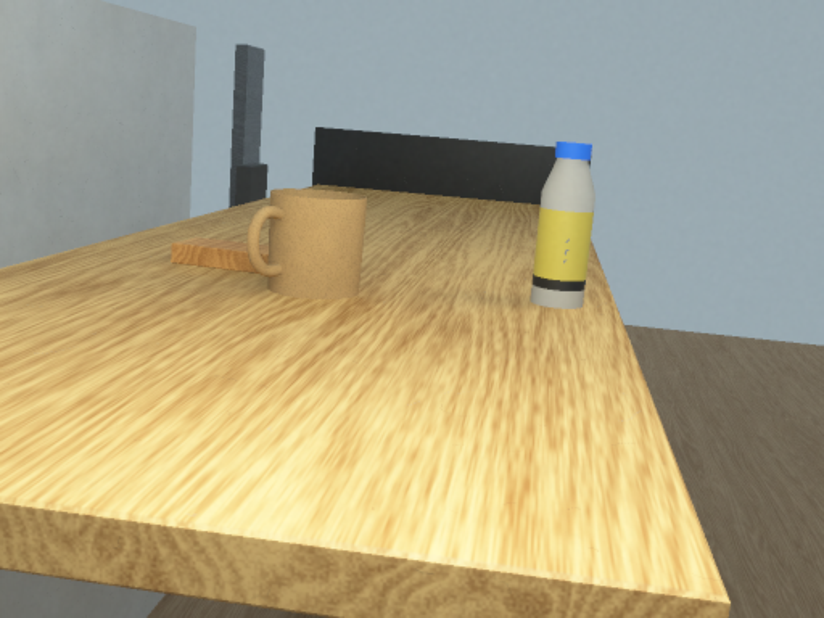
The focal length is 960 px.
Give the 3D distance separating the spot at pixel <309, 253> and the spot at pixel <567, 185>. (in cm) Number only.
22.1
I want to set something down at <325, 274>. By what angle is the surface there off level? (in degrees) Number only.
89
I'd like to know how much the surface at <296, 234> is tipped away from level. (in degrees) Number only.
89
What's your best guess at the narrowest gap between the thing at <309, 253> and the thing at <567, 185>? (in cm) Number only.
14.9
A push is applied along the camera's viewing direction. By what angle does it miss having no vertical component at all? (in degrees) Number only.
12
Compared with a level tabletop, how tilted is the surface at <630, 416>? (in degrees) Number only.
0
